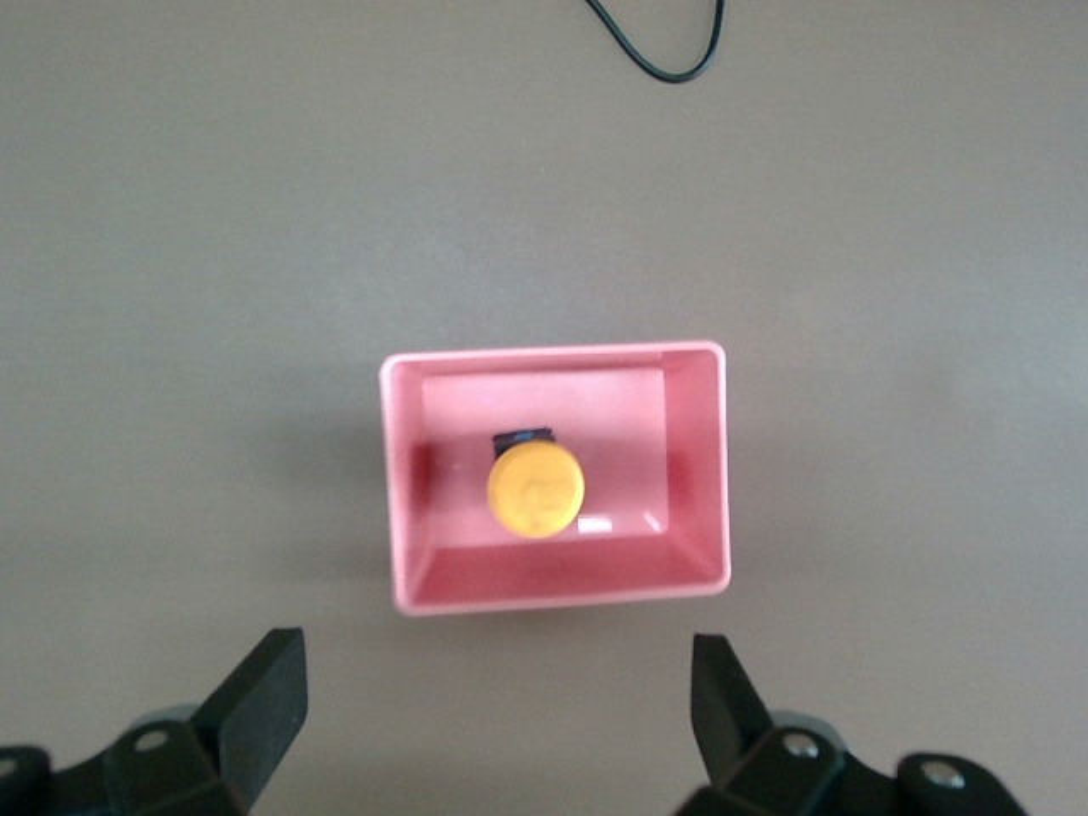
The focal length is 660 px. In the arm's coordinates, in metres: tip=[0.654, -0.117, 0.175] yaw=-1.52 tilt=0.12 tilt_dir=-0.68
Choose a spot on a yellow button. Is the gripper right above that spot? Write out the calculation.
Yellow button: pixel (534, 483)
Where the gripper would land: (496, 517)
Error right in the picture ~ 0.014 m
Error up in the picture ~ 0.028 m
Picture right, in the arm's axes = (cos(yaw), sin(yaw)) = (cos(-1.52), sin(-1.52)) = (0.051, -0.999)
Picture up, in the arm's axes = (-sin(yaw), cos(yaw)) = (0.999, 0.051)
Move = error right * picture right + error up * picture up = 0.014 * (0.051, -0.999) + 0.028 * (0.999, 0.051) = (0.029, -0.013) m
Target = tip + move = (0.654, -0.117) + (0.029, -0.013) = (0.683, -0.130) m
Distance to move = sqrt(0.029**2 + (-0.013)**2) = 0.032 m
Lined up (within 0.02 m)? 0.032 >= 0.02, so no
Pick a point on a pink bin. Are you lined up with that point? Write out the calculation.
Pink bin: pixel (636, 408)
Where the gripper would land: (496, 517)
Error right in the picture ~ 0.074 m
Error up in the picture ~ 0.055 m
Picture right, in the arm's axes = (cos(yaw), sin(yaw)) = (cos(-1.52), sin(-1.52)) = (0.051, -0.999)
Picture up, in the arm's axes = (-sin(yaw), cos(yaw)) = (0.999, 0.051)
Move = error right * picture right + error up * picture up = 0.074 * (0.051, -0.999) + 0.055 * (0.999, 0.051) = (0.059, -0.071) m
Target = tip + move = (0.654, -0.117) + (0.059, -0.071) = (0.713, -0.188) m
Distance to move = sqrt(0.059**2 + (-0.071)**2) = 0.092 m
Lined up (within 0.02 m)? 0.092 >= 0.02, so no
